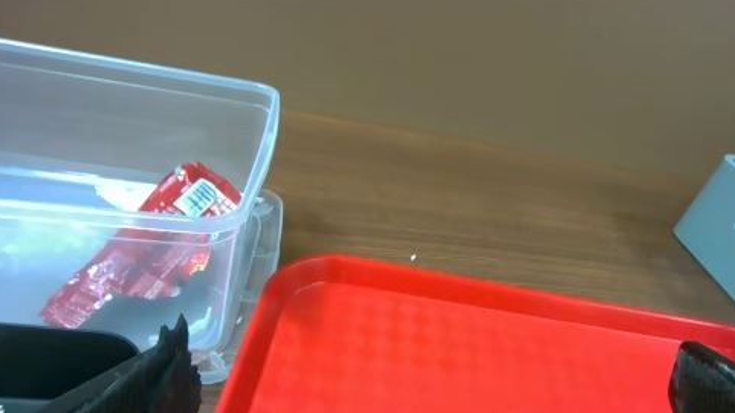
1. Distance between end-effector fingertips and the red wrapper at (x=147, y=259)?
It's 7.3 in.
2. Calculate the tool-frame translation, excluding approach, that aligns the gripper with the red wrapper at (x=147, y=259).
It's 5.2 in to the left and 2.2 in down in the gripper's frame.
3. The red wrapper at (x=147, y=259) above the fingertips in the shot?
Yes.
